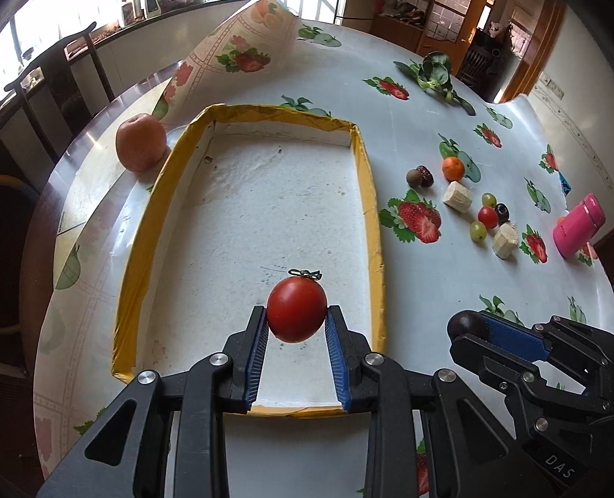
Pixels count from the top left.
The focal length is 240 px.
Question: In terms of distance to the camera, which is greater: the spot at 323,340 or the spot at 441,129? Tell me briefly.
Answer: Farther: the spot at 441,129

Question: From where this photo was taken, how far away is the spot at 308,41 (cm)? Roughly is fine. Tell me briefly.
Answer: Roughly 35cm from the viewpoint.

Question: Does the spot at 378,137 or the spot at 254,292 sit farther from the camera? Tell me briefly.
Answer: The spot at 378,137, it's more distant.

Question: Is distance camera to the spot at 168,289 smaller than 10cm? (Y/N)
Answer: N

